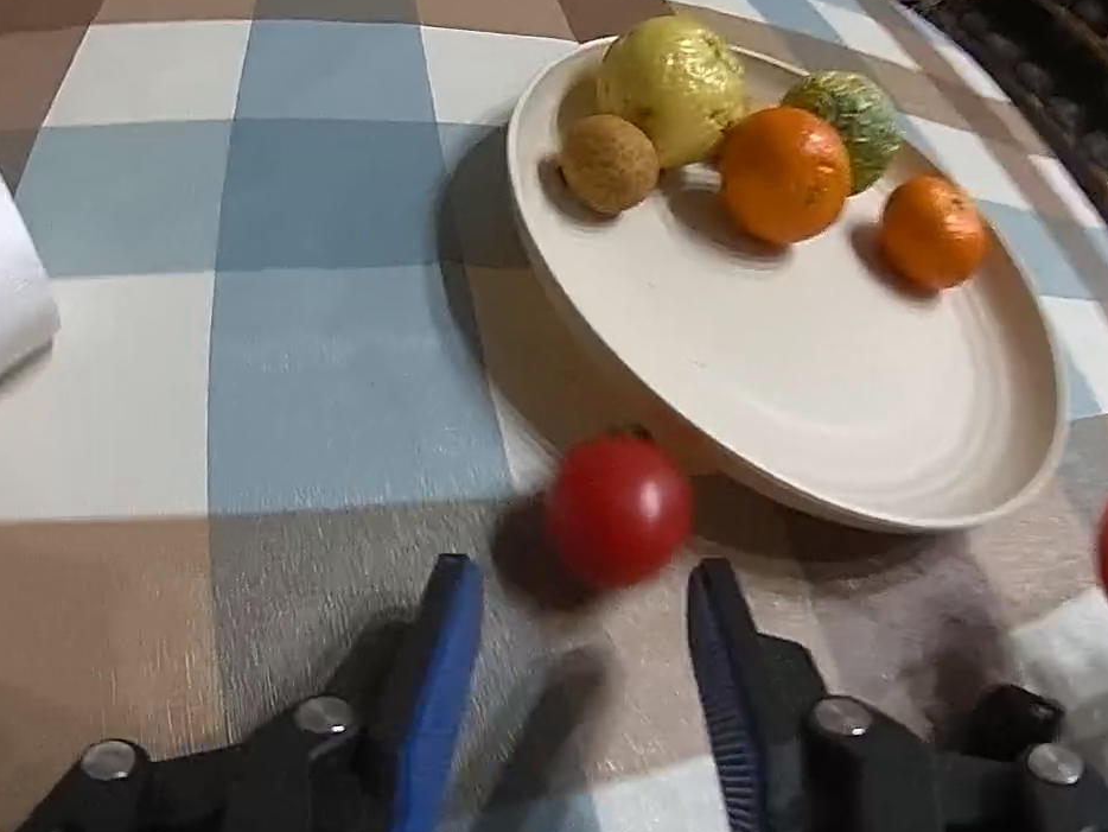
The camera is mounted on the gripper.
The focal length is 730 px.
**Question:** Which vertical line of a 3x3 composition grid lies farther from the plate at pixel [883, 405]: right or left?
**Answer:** Left

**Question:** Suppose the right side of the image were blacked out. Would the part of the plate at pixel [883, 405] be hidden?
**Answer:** Yes

